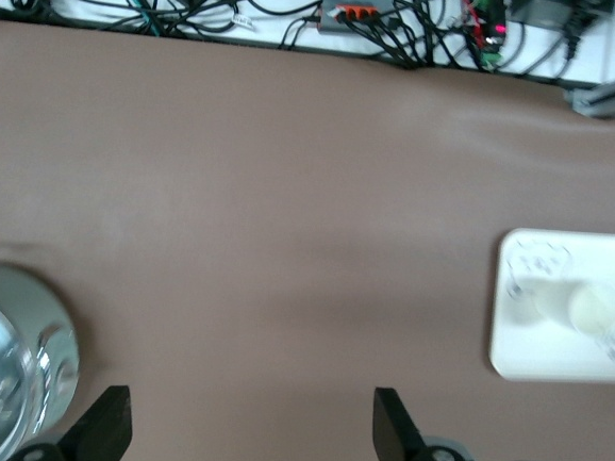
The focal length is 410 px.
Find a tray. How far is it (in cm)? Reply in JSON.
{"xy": [529, 350], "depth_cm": 62.3}
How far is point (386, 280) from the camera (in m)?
0.601
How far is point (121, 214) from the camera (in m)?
0.562
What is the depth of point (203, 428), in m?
0.588
